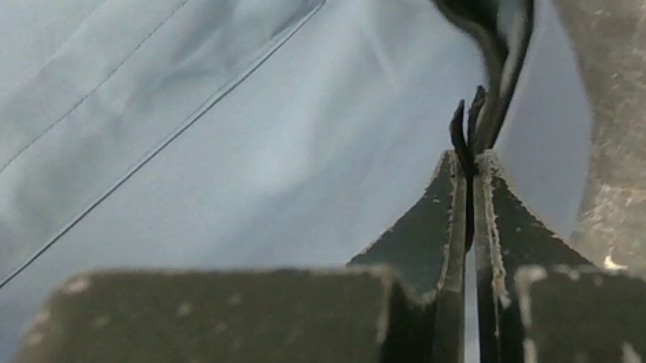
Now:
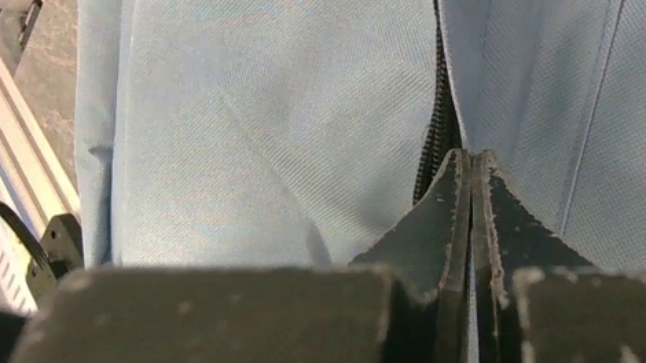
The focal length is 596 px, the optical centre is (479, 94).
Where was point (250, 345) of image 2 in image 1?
on the gripper
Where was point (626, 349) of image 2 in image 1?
on the gripper
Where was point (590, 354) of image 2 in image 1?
on the gripper
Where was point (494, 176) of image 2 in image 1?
on the gripper
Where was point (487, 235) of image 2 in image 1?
on the gripper
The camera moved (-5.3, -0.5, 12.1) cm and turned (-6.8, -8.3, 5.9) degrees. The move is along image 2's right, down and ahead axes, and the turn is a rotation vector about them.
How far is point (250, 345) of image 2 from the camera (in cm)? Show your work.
Match in image 1: it moves with the camera, so can't triangulate
Estimated depth ~ 3.1 cm
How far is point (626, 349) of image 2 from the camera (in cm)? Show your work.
Match in image 1: it moves with the camera, so can't triangulate
Estimated depth ~ 3.1 cm
